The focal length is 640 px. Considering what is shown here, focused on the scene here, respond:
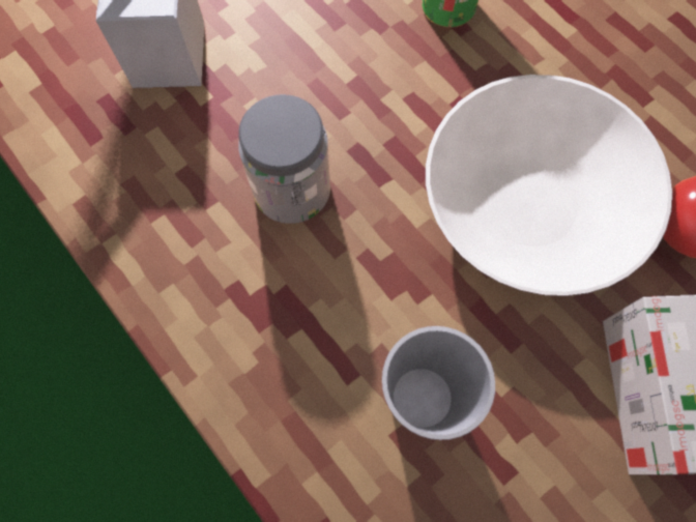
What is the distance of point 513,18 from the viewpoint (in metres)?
0.634

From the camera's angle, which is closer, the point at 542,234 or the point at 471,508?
the point at 471,508

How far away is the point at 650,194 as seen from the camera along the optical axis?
1.746ft

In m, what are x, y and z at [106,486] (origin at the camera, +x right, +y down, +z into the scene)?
(-0.504, 0.469, 1.322)

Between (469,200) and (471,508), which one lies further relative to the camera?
(469,200)

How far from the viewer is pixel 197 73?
0.591 meters

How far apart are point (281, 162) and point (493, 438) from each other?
0.885ft

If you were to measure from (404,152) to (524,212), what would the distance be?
0.390 feet

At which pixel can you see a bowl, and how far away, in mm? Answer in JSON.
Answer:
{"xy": [548, 184], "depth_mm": 573}

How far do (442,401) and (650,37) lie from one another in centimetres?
40.6

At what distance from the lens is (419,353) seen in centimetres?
48.1

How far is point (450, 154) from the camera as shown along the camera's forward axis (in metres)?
0.555

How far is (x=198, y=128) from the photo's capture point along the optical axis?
595mm

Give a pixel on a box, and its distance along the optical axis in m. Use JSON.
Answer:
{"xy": [687, 387], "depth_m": 0.445}

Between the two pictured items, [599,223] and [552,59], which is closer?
[599,223]

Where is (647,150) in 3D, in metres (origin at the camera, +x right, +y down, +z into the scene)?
(0.246, -0.090, 0.536)

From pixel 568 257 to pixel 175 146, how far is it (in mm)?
361

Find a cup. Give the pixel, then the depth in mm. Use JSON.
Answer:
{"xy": [438, 382], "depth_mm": 518}

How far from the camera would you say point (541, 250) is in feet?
1.815

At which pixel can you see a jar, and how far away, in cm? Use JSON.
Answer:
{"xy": [285, 157], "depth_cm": 46.7}

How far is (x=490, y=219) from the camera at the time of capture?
0.563 metres
